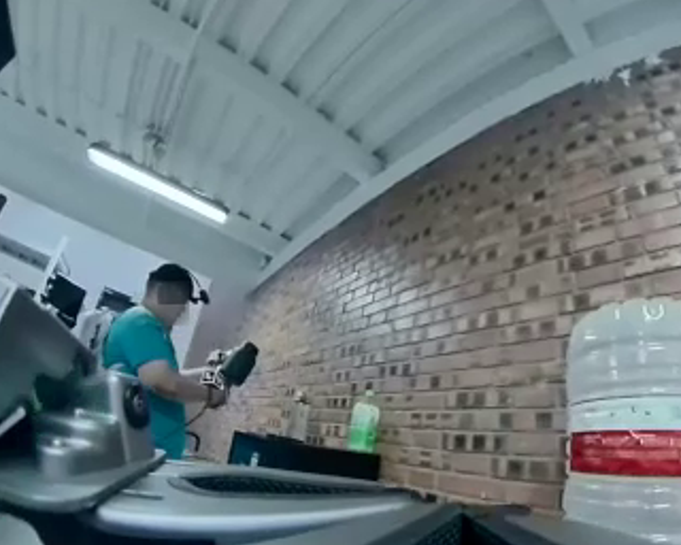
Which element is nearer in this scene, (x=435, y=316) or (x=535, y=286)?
(x=535, y=286)

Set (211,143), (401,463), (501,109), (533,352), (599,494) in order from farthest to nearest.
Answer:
1. (211,143)
2. (501,109)
3. (401,463)
4. (533,352)
5. (599,494)

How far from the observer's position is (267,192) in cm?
300.9

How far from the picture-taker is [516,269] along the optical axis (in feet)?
2.802

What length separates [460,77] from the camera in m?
1.618

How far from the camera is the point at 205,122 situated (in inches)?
96.61

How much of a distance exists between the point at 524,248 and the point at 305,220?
8.051 feet

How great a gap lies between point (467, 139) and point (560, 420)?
1.335 meters

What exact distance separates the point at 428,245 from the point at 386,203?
0.608 m

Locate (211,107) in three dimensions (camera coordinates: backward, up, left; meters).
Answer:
(-2.312, 1.152, 0.944)

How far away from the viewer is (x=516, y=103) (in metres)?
1.263

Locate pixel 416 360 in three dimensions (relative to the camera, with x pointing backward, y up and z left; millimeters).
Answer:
(-1048, -298, -247)

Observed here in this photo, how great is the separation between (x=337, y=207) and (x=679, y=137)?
2131mm

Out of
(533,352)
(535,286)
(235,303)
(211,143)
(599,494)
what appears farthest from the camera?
(235,303)

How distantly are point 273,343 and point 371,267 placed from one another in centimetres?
116.0

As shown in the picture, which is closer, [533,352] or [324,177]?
[533,352]

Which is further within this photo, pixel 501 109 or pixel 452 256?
pixel 501 109

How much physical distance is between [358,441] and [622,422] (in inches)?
34.82

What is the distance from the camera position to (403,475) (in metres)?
0.865

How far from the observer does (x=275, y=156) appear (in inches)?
102.36

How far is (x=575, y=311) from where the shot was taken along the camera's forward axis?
2.069ft

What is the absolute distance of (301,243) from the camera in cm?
286.5

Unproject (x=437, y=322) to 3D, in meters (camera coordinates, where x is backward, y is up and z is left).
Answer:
(-1.043, -0.164, -0.319)
